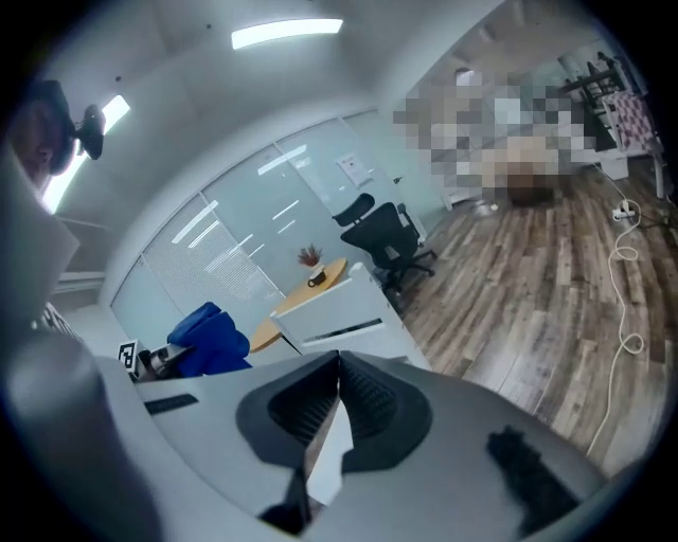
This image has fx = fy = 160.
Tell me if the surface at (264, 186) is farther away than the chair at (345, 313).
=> Yes
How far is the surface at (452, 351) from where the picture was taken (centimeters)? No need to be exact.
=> 77 centimeters
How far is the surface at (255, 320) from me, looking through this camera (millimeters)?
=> 1676 millimeters
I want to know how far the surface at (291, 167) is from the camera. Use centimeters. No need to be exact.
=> 172 centimeters
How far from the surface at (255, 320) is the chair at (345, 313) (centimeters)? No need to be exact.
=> 174 centimeters
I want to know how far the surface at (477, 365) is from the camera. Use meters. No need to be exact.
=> 0.60 meters
